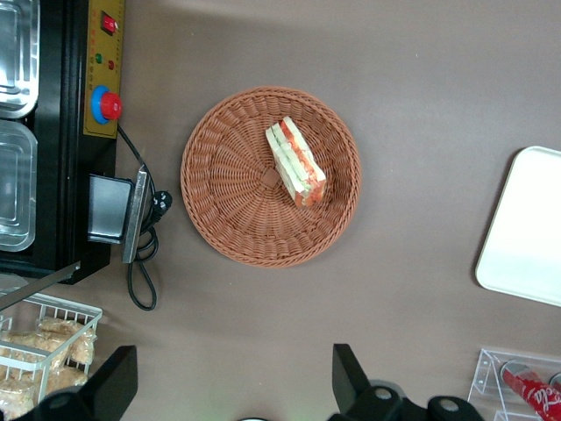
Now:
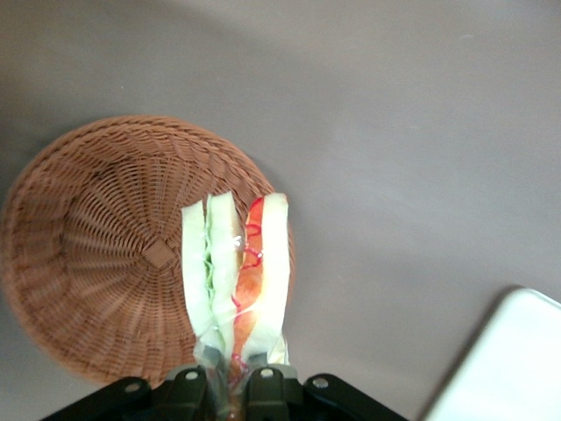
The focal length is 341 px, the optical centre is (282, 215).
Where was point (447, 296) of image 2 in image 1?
[472, 168]
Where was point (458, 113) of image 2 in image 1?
[445, 37]
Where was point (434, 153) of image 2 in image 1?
[436, 69]
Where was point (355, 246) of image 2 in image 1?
[396, 147]
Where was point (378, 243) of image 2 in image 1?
[412, 141]
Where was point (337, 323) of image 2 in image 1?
[397, 204]
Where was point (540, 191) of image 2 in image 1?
[521, 75]
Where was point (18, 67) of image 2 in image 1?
[164, 86]
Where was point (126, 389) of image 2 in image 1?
on the gripper
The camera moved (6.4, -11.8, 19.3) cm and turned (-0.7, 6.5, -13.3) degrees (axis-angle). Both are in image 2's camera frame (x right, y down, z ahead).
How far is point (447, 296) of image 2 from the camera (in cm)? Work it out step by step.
In image 1: (472, 168)
Lens distortion: small
With the camera's turn undone = (472, 168) rotated by (0.7, -6.5, 13.3) degrees = (430, 205)
Shift in y = 205 - 296 = -91 px
Pixels from centre = 205 - 215 = -10 px
Depth = (focal length × move down - pixels from centre × move ahead) / shift = (341 × (-11.8) - (-10) × 19.3) / (-91) = (-4023.8 - (-193)) / (-91) = -3830.8 / (-91) = 42.1 cm
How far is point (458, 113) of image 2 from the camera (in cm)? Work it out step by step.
In image 1: (445, 37)
Lens distortion: small
With the camera's turn undone = (445, 37) rotated by (0.7, -6.5, 13.3) degrees = (435, 77)
Shift in y = 77 - 113 = -36 px
Pixels from centre = 77 - 215 = -138 px
Depth = (focal length × move down - pixels from centre × move ahead) / shift = (341 × (-11.8) - (-138) × 19.3) / (-36) = (-4023.8 - (-2663.4)) / (-36) = -1360.4 / (-36) = 37.8 cm
